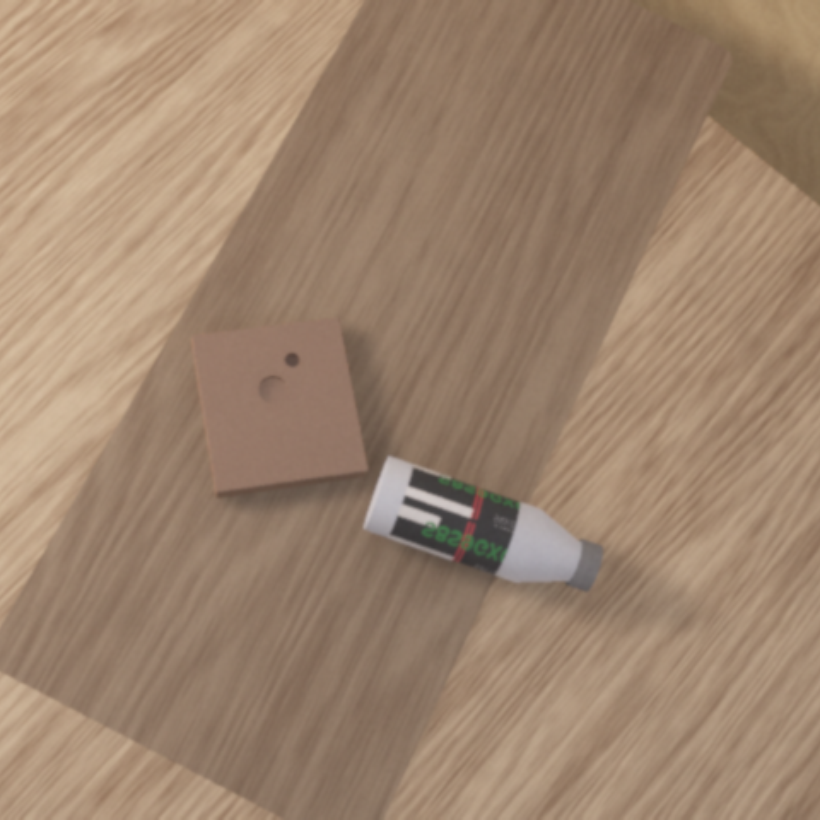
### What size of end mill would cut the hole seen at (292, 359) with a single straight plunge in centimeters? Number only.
1.0

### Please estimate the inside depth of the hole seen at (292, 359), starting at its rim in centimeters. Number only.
0.5

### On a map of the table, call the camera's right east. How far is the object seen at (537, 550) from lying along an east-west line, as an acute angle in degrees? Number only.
17

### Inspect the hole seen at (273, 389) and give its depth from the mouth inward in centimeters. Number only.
0.3

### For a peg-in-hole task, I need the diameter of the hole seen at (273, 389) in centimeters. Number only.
1.9

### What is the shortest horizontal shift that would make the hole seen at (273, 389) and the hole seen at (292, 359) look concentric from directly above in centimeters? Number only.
2.4

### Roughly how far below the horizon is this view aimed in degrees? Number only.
69

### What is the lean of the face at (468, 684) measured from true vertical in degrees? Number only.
90

